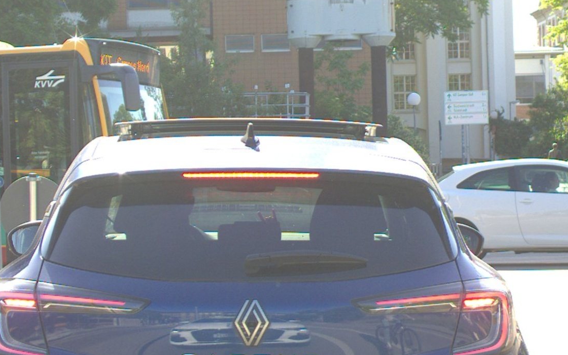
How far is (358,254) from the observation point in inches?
196

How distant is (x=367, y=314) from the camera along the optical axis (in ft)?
16.0

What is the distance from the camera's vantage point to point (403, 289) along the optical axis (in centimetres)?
503

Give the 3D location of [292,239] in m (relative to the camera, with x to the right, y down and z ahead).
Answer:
(0.02, 0.17, 4.93)

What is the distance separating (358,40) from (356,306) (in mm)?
62672

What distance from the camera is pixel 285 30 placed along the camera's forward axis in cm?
7956

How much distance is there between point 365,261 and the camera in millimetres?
4932

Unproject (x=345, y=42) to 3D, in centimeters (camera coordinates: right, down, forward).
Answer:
(234, -510, 6716)

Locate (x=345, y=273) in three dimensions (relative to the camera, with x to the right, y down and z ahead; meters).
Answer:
(0.17, 0.27, 4.90)

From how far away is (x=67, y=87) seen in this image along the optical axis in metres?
20.8

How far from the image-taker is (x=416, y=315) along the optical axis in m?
5.05

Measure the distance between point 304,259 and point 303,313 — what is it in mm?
145

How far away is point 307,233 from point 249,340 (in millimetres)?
382

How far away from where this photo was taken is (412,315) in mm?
4990

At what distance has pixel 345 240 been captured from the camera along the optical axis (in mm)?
4911
